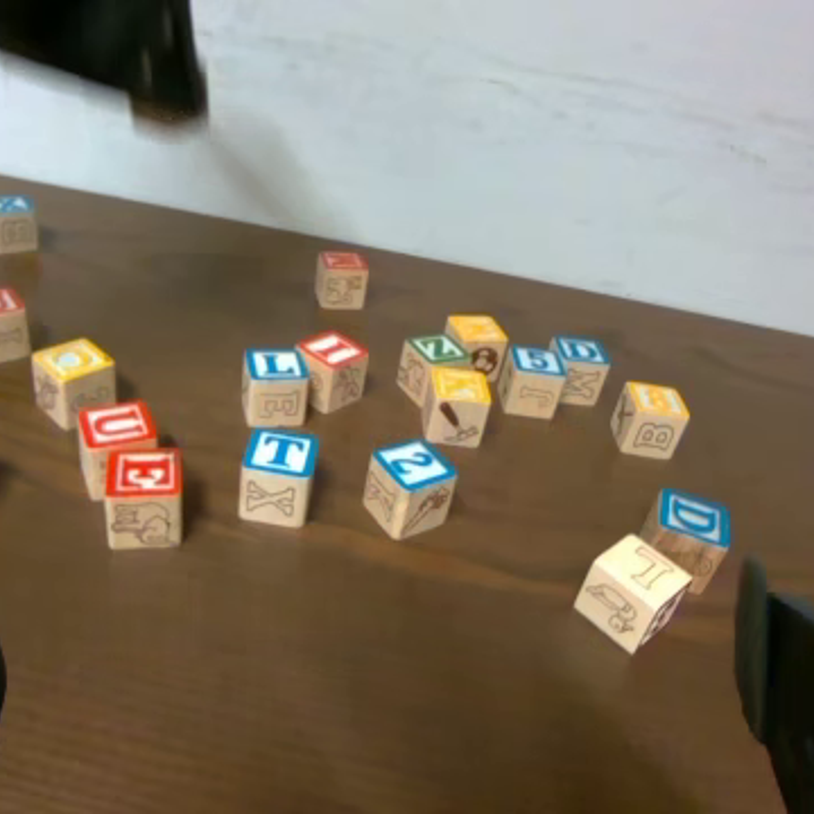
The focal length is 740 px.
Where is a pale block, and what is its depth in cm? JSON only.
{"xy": [410, 482], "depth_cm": 31.8}
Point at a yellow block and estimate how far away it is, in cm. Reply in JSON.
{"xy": [75, 358], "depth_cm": 35.9}
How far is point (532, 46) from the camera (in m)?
0.508
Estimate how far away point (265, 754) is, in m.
0.240
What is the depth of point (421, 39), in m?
0.517
